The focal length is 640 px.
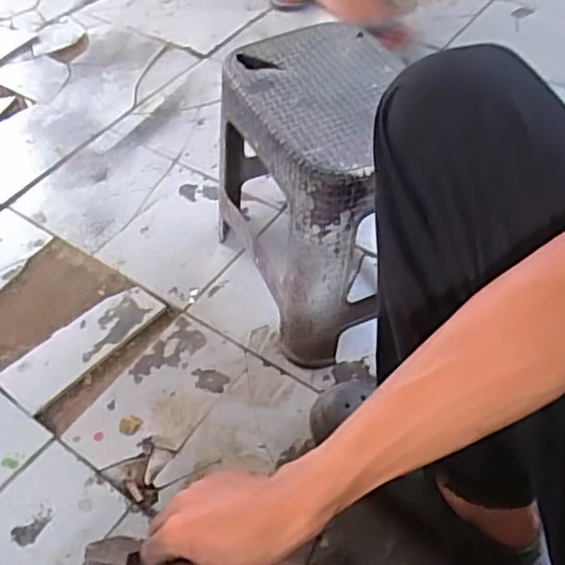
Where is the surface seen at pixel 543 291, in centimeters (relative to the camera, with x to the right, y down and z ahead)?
(14.5, 0.6, 38.2)

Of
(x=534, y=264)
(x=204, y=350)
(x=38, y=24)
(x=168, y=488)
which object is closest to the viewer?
(x=534, y=264)

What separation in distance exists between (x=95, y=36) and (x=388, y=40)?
0.630 meters

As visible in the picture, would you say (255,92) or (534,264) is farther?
(255,92)

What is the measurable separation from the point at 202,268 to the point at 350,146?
356mm

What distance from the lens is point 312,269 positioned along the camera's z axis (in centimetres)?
75.0

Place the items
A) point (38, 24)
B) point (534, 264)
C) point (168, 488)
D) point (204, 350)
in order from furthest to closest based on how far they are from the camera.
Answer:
point (38, 24) > point (204, 350) > point (168, 488) > point (534, 264)

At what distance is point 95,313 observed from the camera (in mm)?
915

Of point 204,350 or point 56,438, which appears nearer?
point 56,438

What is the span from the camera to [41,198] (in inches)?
42.04

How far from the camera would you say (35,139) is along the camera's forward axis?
46.19 inches

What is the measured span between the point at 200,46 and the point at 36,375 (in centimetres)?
83.9

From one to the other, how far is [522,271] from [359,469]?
0.519 feet

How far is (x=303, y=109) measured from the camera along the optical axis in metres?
0.738

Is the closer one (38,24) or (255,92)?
(255,92)

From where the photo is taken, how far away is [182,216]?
1058mm

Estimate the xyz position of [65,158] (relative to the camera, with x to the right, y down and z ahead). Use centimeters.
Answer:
(-39.8, -22.4, 114.7)

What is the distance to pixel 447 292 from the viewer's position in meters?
0.482

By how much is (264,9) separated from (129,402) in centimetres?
102.1

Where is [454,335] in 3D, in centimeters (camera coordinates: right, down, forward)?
(10.1, 3.3, 40.1)

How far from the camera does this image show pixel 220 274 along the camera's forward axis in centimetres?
96.3

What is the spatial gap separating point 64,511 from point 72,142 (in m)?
0.704

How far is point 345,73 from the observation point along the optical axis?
781mm
